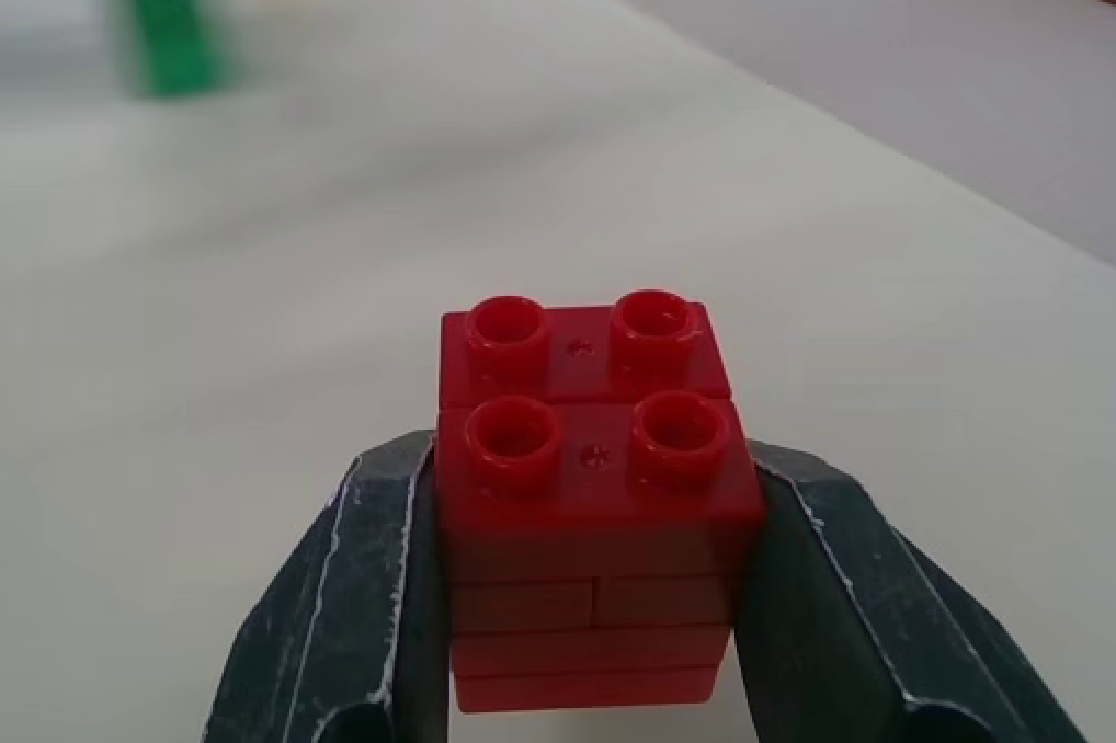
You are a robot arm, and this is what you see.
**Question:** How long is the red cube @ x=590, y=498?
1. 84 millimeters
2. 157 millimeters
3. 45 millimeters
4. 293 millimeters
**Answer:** 3. 45 millimeters

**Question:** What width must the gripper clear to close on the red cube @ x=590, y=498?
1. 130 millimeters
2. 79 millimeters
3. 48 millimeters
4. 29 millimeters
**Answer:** 4. 29 millimeters

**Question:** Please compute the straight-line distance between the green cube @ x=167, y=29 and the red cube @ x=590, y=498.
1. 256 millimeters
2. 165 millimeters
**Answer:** 1. 256 millimeters

